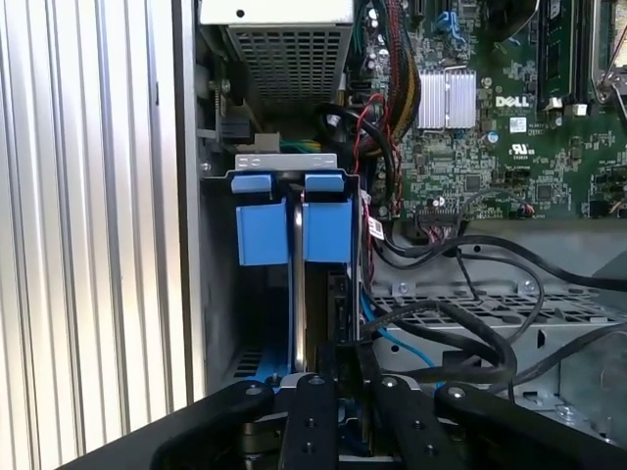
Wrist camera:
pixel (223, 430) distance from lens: 92 mm
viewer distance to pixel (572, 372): 223 mm
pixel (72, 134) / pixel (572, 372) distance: 395 mm
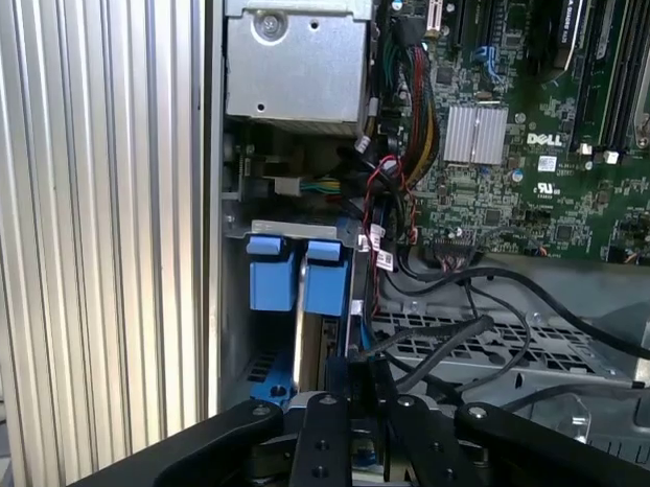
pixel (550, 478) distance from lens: 82 mm
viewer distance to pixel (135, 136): 367 mm
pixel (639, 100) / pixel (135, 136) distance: 407 mm
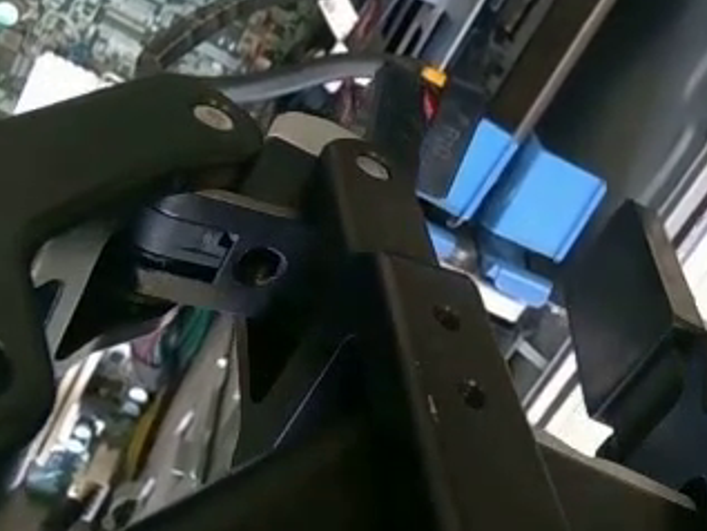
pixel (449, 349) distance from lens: 86 mm
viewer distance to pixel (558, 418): 253 mm
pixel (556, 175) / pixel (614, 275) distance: 86 mm
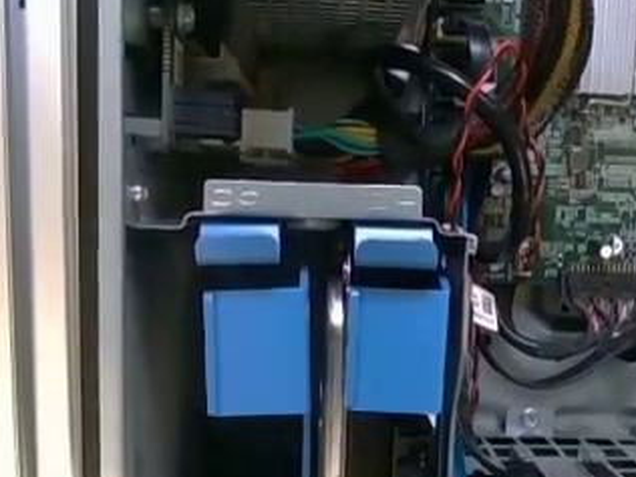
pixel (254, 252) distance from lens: 160 mm
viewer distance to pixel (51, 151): 317 mm
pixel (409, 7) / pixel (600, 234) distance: 128 mm
